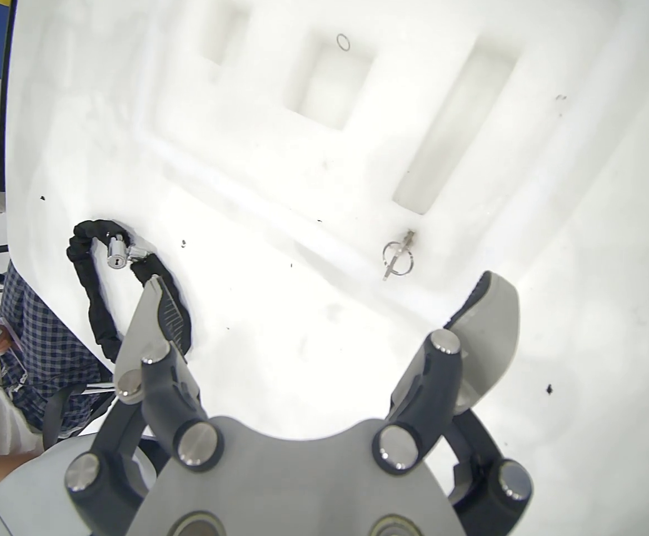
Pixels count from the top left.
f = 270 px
Ranking the spot at (365, 258) and the spot at (81, 25) by distance from the camera, which comes out farther?
The spot at (81, 25).
is the spot at (327, 277) closer than 300 millimetres to the camera
True or false?
True.
The spot at (302, 277) vs the spot at (145, 410), which is nearer the lens?
The spot at (145, 410).
Out of the spot at (459, 228) and the spot at (286, 219), which is closer in?
The spot at (459, 228).
